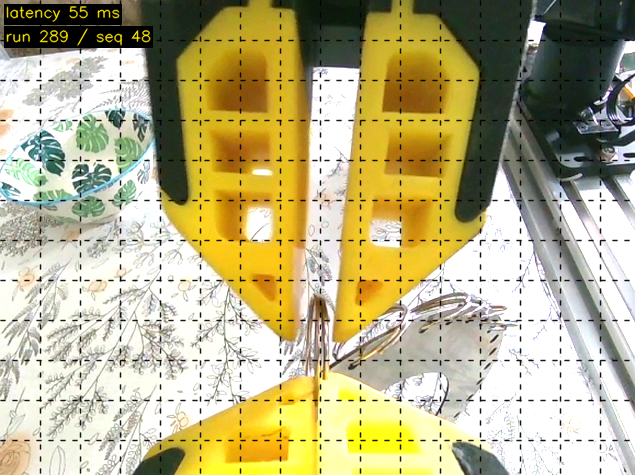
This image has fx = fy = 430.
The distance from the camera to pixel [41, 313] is 30 centimeters.
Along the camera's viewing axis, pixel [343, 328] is 8 centimeters out.
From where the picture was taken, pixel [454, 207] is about 8 centimeters away.
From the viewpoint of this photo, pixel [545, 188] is 32 centimeters away.
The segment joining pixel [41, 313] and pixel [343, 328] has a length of 29 centimeters.
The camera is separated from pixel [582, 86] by 35 centimeters.
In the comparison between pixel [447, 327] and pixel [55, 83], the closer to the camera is pixel [447, 327].
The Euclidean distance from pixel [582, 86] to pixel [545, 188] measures 10 centimeters.
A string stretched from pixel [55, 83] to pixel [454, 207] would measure 64 centimeters.
